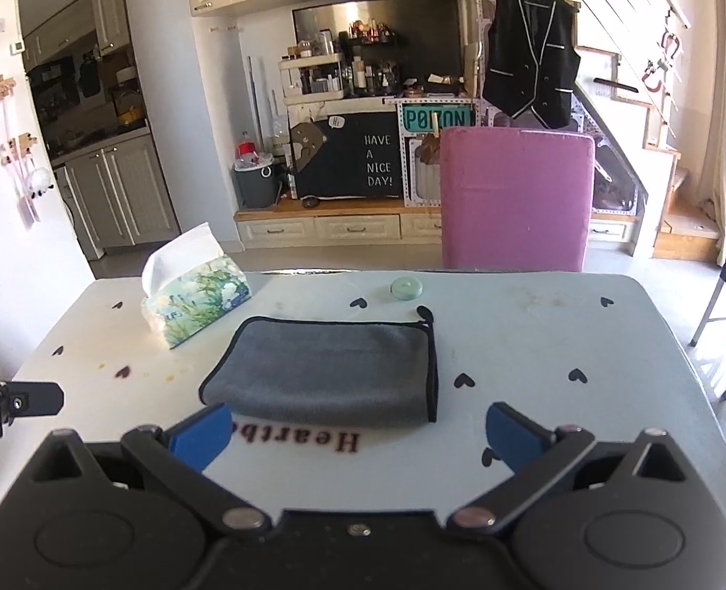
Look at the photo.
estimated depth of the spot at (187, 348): 58.8 centimeters
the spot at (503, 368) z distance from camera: 49.7 centimeters
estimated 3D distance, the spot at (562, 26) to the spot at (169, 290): 189.1 centimeters
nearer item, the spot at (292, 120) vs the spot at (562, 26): the spot at (562, 26)
